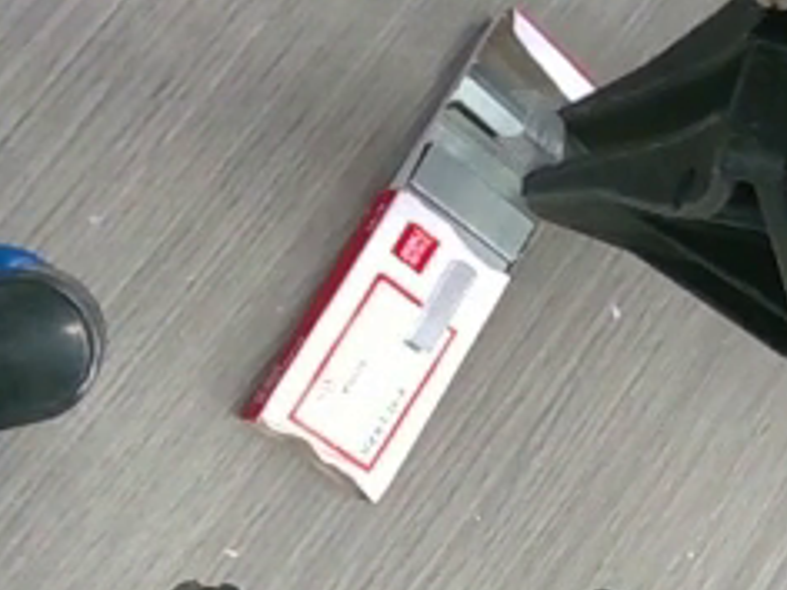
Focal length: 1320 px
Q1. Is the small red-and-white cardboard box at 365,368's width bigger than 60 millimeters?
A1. Nope.

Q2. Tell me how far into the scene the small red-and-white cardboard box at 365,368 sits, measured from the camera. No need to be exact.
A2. About 13 inches.

